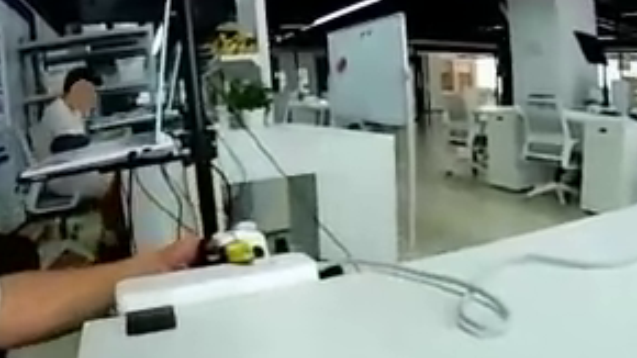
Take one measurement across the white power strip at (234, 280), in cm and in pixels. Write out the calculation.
True size: about 22.3 cm
Opposite edges: (118, 300), (317, 266)
Size in pixels = sqrt((317 - 118)^2 + (300 - 266)^2) = 202 px
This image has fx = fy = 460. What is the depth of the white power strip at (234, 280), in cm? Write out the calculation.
Depth = focal length * true size / size in pixels = 460 * 22.3 / 202 = 50.8 cm
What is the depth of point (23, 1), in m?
4.290
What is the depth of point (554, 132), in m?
3.241
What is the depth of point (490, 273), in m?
0.482
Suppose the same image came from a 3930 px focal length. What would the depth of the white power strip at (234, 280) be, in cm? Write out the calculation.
Depth = focal length * true size / size in pixels = 3930 * 22.3 / 202 = 433.9 cm
